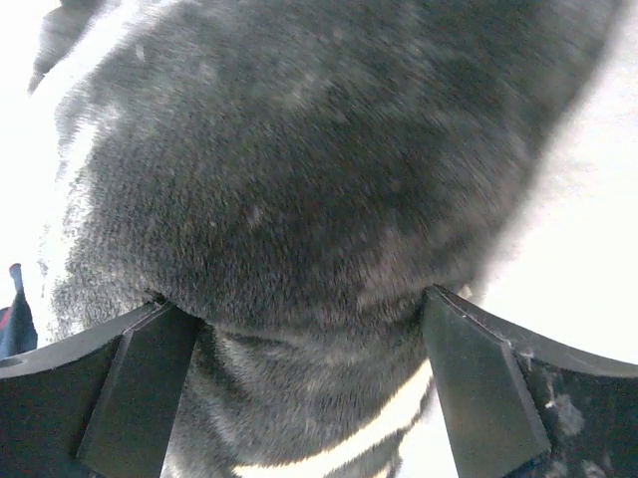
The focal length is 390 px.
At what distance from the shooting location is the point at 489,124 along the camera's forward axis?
14.8cm

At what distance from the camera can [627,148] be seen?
0.187 meters

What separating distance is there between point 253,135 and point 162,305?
59 mm

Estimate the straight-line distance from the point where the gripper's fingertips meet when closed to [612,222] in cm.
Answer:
16.0

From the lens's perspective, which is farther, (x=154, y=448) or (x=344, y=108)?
(x=344, y=108)

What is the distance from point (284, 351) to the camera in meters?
0.133

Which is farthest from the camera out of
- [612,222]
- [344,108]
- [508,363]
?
[612,222]

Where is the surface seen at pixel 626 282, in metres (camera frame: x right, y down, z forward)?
(0.156, 0.019, 0.193)

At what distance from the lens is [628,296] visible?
0.634ft

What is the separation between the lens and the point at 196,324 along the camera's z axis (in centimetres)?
13.6

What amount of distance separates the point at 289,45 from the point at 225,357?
0.355 feet

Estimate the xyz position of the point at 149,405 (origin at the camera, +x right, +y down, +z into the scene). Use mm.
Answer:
(-44, 44, 105)

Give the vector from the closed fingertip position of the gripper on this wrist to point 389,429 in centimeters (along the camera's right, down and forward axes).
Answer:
(3.3, 5.7, 0.7)

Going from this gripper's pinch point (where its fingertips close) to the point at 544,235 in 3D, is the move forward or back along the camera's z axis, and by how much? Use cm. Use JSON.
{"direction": "forward", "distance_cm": 6.1}

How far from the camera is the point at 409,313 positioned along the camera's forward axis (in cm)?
14.0

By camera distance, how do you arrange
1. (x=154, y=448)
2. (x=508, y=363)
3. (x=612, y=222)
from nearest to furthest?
(x=508, y=363)
(x=154, y=448)
(x=612, y=222)

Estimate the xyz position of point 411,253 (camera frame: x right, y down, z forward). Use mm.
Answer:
(34, 3, 136)

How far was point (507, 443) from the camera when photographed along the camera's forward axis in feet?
0.270

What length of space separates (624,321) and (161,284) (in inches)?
8.61

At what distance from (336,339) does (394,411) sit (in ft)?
0.149

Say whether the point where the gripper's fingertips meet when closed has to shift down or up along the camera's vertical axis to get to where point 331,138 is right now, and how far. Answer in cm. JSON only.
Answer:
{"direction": "up", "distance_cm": 5.2}

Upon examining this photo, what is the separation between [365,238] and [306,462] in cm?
8.6

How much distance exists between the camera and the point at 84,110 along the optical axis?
131 mm

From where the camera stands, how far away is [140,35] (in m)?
0.137

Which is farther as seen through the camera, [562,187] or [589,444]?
[562,187]

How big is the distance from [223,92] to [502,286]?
185mm
